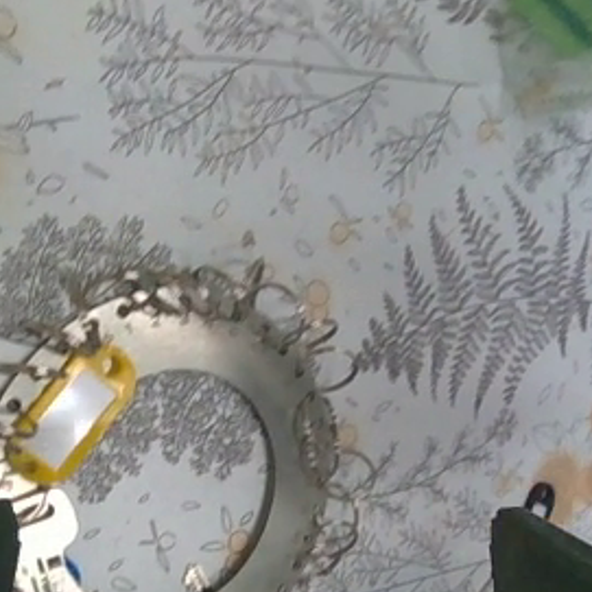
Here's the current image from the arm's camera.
1. If the image were flipped top to bottom before planning, on which side, left or right, would the yellow-tagged key @ (60, 431) appear?
left
2. Turned upside down by a half turn, would the image show the yellow-tagged key @ (60, 431) in its right half?
yes
